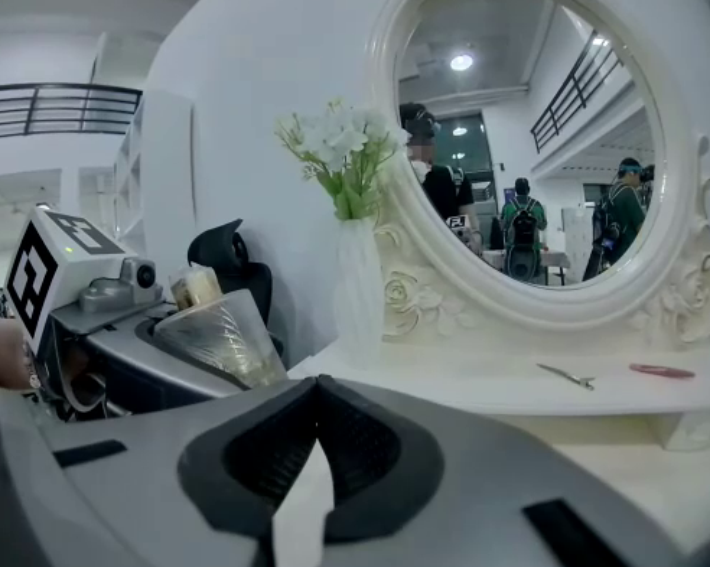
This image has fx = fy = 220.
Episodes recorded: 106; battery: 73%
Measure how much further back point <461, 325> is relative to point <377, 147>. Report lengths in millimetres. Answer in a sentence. Subtracting the depth of point <377, 147> from that of point <461, 325> gives 78 millimetres.
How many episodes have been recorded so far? 106 episodes have been recorded so far.
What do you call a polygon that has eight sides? An octagon
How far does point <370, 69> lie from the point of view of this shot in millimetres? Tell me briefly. Along the camera's viewing axis, point <370, 69> is 273 millimetres out.
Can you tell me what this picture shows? It shows a close-up view over a grey and black gripper in front of a white vanity table with an ornate oval mirror and a vase of white flowers.
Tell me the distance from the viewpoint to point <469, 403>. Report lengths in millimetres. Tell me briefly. The range from the camera to point <469, 403> is 223 millimetres.
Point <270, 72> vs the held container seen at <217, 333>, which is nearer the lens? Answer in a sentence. Point <270, 72> and the held container seen at <217, 333> differ in depth, and the closer of them is the held container seen at <217, 333>.
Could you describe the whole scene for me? A white vanity with a carved oval mirror stands in a bright, white-walled room, with a vase of white flowers and a couple of small items on its top. In the foreground is a grey gripper with black jaws holding something white, while a second gripper-like device on the left carries a cube with black-and-white markers and holds a clear ribbed container. The mirror reflects several people, some wearing backpacks, and a railing higher up.
